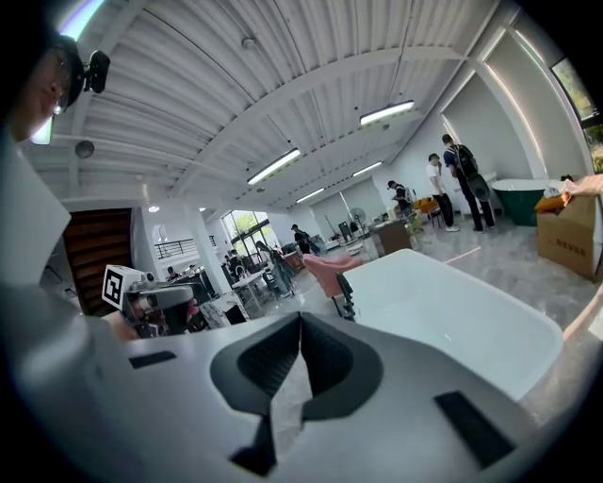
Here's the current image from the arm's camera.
Operator: Estimate the camera's range to the spot at (355, 266). Round it. Spell it out.
Robot: five feet
Operator: Camera distance of the spot at (295, 149)? Round it. Spell it out.
Robot: seven feet
Operator: Hey, which is nearer the camera, the spot at (368, 205) or the spot at (318, 141)?
Robot: the spot at (318, 141)
